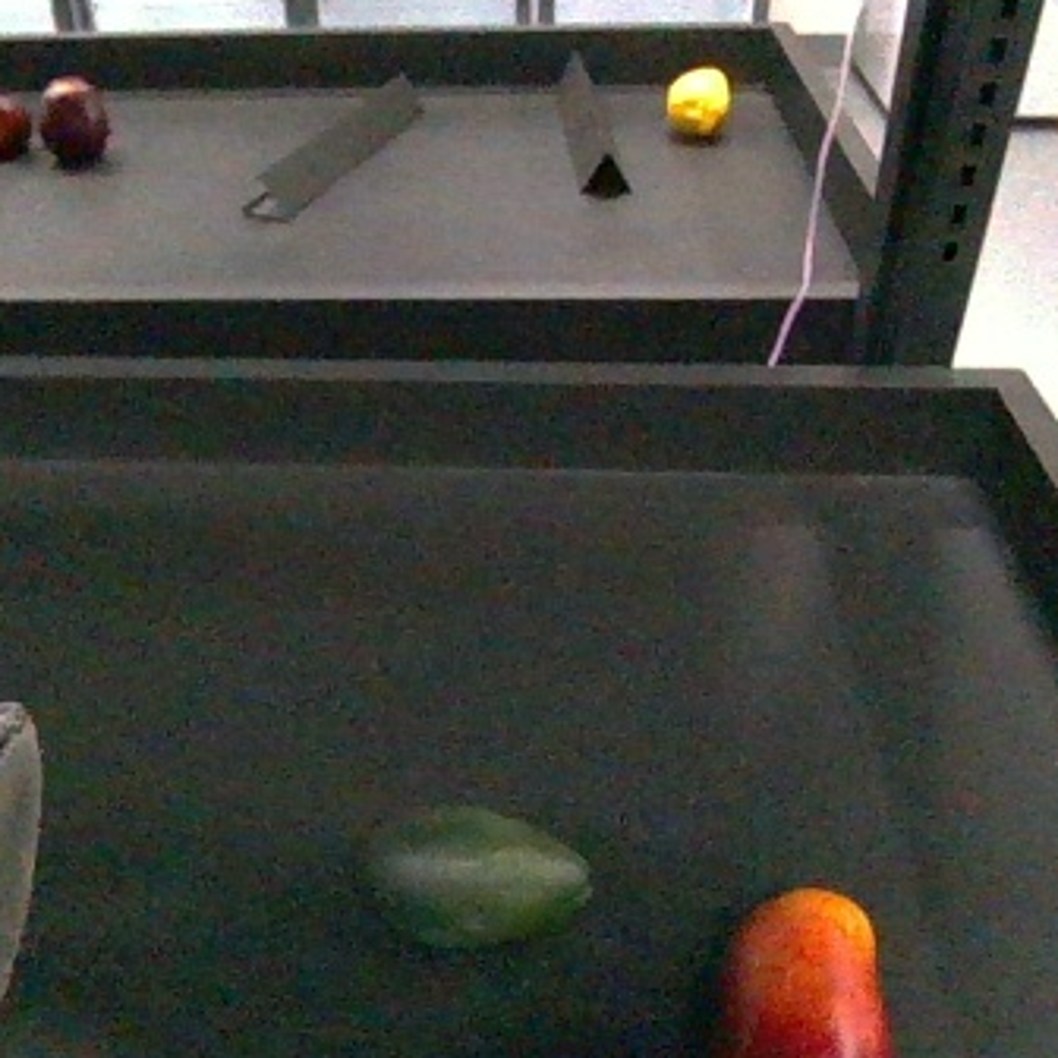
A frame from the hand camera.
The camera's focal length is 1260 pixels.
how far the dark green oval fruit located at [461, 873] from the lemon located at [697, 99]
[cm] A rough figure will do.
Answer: 107 cm
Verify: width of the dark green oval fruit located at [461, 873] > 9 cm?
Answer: no
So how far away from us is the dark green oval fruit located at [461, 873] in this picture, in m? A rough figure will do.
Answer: 0.52 m
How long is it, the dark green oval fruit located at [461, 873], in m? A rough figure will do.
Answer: 0.09 m
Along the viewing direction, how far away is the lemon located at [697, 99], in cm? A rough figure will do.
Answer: 138 cm
